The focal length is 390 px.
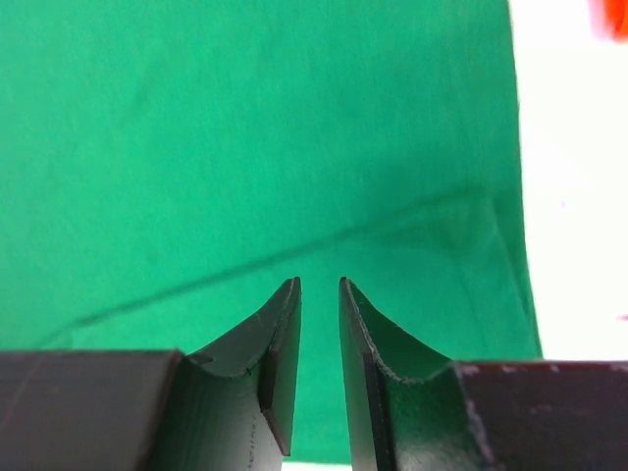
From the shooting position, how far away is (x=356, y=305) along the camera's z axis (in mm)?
113

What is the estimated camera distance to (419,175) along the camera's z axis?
16.0 cm

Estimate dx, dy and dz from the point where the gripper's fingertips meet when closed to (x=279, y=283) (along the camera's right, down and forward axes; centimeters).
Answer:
(-2.1, 0.4, 5.3)

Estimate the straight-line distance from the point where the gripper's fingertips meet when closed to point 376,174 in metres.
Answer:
0.055

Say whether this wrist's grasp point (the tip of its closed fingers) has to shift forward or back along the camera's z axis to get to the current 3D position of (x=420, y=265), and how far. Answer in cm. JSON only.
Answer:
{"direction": "forward", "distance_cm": 2.4}

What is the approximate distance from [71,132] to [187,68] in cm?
8.8

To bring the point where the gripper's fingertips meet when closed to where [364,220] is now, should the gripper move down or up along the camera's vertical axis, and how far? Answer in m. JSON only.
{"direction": "up", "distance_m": 0.027}

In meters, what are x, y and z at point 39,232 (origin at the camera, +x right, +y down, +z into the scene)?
(-0.184, -0.006, 0.249)

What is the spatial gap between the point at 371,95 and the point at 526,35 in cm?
5.7

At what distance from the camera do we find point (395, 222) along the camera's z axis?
0.170m

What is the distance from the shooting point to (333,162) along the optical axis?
0.558 feet

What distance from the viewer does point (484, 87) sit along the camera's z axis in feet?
0.462

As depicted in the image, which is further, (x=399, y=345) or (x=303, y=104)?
(x=303, y=104)

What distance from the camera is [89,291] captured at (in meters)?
0.254

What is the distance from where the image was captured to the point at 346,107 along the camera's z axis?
0.160 m

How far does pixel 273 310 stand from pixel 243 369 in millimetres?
46

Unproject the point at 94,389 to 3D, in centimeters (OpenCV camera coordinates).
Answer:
(-1.9, 1.2, 3.2)

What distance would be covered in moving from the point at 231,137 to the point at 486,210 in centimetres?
11.8

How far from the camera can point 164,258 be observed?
0.222m

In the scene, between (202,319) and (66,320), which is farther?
(66,320)

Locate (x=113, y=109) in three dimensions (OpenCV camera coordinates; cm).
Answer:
(-10.8, -6.8, 19.7)

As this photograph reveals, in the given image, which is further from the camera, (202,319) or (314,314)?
(202,319)

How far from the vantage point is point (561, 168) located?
14.3 cm

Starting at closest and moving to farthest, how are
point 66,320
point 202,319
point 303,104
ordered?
1. point 303,104
2. point 202,319
3. point 66,320

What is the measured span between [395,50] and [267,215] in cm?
9.2

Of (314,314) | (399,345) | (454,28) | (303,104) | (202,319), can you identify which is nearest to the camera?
(399,345)

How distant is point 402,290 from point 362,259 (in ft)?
0.078
